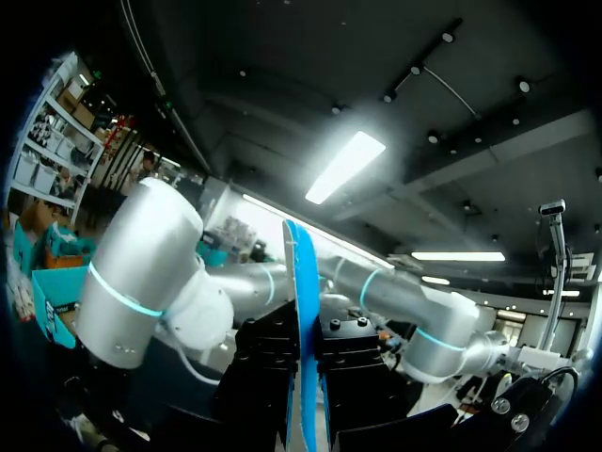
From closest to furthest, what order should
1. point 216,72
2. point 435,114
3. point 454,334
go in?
point 454,334
point 435,114
point 216,72

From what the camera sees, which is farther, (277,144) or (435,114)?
(277,144)

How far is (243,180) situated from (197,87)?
2681 millimetres

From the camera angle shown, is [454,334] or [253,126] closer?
[454,334]

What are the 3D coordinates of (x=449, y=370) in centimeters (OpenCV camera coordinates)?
(27.2, 26.5, 23.5)

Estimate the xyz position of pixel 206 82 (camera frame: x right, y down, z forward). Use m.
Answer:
(-1.618, -2.406, 2.221)

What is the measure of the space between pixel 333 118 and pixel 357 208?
6.250 feet

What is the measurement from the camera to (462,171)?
1.600 meters

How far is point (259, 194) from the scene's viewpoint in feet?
15.237

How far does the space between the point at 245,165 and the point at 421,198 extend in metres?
3.962

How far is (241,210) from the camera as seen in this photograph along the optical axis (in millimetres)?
4943

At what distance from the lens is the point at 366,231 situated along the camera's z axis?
487.7 centimetres

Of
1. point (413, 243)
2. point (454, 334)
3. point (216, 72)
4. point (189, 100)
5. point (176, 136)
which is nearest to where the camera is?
point (454, 334)

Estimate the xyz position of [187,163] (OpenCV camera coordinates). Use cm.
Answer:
(-298.8, -171.4, 413.4)

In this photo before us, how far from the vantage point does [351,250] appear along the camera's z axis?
5.224 metres

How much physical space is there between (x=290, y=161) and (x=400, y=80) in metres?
2.573

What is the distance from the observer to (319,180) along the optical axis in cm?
259.0

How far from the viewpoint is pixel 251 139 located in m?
3.417

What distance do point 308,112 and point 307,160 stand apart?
103.4 cm

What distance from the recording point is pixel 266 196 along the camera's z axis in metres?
4.664

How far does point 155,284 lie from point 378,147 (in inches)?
70.34

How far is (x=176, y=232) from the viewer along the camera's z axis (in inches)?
5.50
